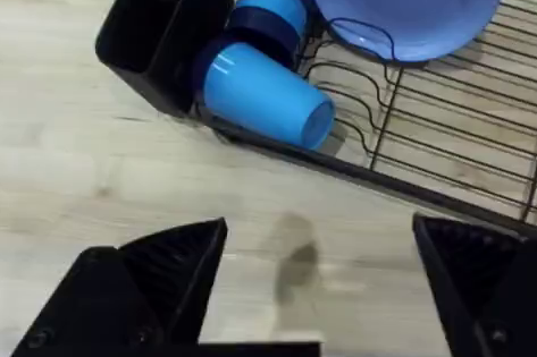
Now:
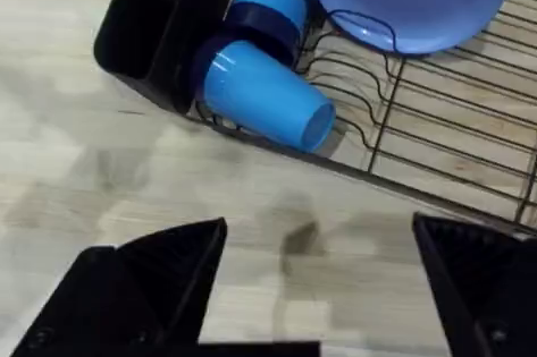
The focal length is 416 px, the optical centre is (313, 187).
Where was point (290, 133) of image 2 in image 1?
[289, 130]
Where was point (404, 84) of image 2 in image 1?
[403, 92]
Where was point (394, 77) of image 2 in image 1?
[393, 84]
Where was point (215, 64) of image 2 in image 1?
[214, 65]
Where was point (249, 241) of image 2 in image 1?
[249, 249]
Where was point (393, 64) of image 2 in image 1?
[391, 72]
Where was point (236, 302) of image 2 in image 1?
[234, 310]
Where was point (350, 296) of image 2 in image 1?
[351, 304]
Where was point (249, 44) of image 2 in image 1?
[249, 46]
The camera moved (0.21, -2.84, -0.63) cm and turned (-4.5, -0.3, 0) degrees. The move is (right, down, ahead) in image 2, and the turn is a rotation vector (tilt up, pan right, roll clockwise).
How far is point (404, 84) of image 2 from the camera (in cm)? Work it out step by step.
Same point in image 1: (403, 92)
Lens distortion: small
With the camera's turn undone = (403, 92) rotated by (4.5, 0.3, 0) degrees = (407, 57)
Parallax in y = 57 - 84 = -27 px
Pixels from centre = 57 - 187 = -130 px
Depth = (focal length · move down - pixels from centre · move ahead) / parallax = (416 · (-2.84) - (-130) · (-0.63)) / (-27) = (-1181.44 - 81.9) / (-27) = -1263.34 / (-27) = 46.8 cm
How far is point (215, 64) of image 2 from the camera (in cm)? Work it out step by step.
Same point in image 1: (214, 65)
Lens distortion: small
With the camera's turn undone = (214, 65) rotated by (4.5, 0.3, 0) degrees = (214, 29)
Parallax in y = 29 - 64 = -35 px
Pixels from centre = 29 - 187 = -158 px
Depth = (focal length · move down - pixels from centre · move ahead) / parallax = (416 · (-2.84) - (-158) · (-0.63)) / (-35) = (-1181.44 - 99.54) / (-35) = -1280.98 / (-35) = 36.6 cm
